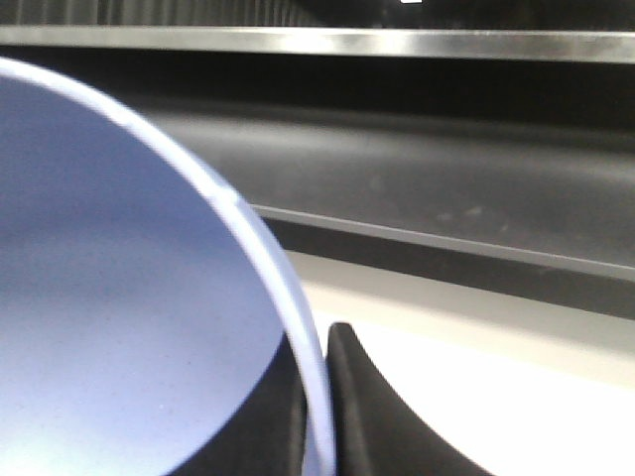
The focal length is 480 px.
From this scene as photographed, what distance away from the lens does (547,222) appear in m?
0.273

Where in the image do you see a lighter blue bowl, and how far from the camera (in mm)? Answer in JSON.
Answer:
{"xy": [110, 298], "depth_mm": 152}

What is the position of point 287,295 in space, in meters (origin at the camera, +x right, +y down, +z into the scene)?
(-0.006, 0.013, 0.091)

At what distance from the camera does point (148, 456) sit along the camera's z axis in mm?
153

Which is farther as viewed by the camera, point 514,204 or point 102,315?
point 514,204

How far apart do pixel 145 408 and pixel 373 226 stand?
7.21 inches

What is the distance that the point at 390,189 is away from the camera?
12.01 inches

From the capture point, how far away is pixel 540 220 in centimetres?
27.4

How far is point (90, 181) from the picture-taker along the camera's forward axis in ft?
0.455

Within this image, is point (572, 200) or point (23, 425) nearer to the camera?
point (23, 425)

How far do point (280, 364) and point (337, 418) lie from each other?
17 mm

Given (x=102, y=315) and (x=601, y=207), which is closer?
(x=102, y=315)

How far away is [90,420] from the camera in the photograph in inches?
6.12

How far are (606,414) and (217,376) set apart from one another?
0.890 feet

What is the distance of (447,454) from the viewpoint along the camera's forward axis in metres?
0.065

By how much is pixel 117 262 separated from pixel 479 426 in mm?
276

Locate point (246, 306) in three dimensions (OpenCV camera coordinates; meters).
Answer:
(-0.022, 0.023, 0.142)

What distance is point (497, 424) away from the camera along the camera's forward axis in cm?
32.6
